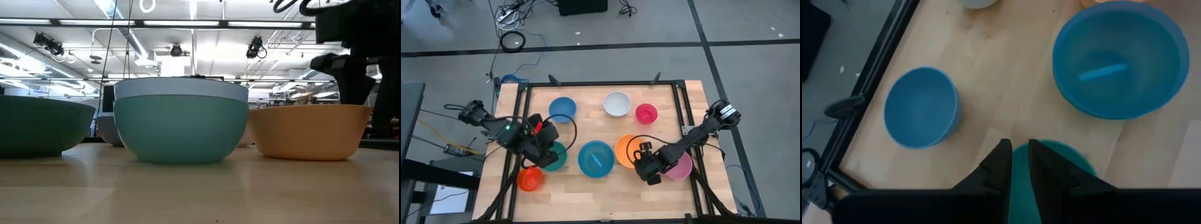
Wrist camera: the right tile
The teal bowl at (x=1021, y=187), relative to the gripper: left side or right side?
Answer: right
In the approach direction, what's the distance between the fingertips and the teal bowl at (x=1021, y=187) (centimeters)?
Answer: 17.3
